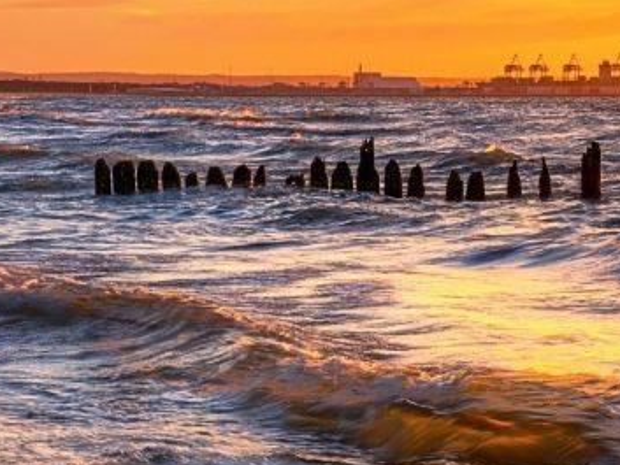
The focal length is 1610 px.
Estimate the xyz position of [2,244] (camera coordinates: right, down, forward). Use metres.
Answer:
(-4.45, 0.18, 24.26)

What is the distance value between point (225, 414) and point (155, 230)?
1706 centimetres

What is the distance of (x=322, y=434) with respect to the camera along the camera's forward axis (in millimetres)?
9975

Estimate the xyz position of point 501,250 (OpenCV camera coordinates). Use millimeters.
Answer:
(2705, 250, 22654)

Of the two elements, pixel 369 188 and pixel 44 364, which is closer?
pixel 44 364

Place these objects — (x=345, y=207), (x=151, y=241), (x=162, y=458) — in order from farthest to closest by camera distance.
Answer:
(x=345, y=207) → (x=151, y=241) → (x=162, y=458)

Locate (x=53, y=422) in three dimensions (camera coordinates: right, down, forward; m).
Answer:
(-1.57, 1.17, 10.23)

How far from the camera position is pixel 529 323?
14444 millimetres

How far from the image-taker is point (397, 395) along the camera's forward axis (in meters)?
10.6

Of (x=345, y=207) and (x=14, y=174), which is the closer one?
(x=345, y=207)

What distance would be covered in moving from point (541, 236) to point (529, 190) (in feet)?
48.9

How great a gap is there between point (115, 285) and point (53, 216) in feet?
45.3

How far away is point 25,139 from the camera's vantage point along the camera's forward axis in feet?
231

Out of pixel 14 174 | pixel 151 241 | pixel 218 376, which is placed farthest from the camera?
pixel 14 174

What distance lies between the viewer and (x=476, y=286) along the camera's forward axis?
17.9 meters

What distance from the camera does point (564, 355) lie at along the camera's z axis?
1247cm

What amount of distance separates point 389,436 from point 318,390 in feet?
4.05

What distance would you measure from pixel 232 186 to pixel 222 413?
28.1 m

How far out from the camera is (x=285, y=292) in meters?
17.5

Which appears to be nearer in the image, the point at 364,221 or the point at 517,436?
the point at 517,436

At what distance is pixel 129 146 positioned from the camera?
217 ft

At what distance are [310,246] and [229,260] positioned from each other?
2408mm

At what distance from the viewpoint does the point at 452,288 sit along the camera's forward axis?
17.7m
